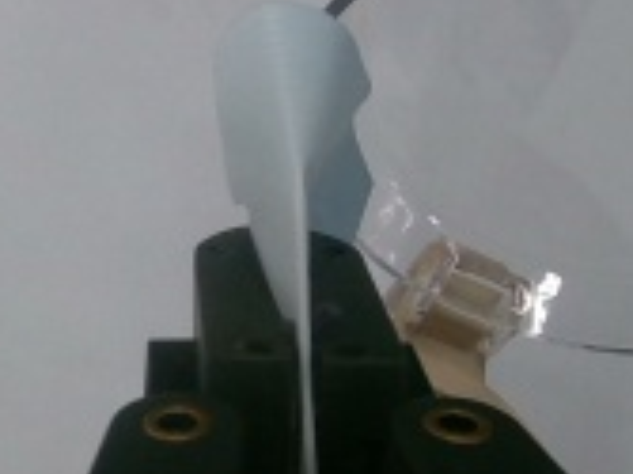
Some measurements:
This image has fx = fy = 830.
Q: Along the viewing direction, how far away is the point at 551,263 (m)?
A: 0.138 m.
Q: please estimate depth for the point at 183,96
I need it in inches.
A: 10.9 in.
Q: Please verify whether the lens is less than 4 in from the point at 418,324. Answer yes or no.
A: No.
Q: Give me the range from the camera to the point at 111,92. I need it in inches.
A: 10.8 in.
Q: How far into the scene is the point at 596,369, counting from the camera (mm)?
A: 261 mm.
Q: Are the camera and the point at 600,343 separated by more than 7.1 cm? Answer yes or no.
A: Yes.
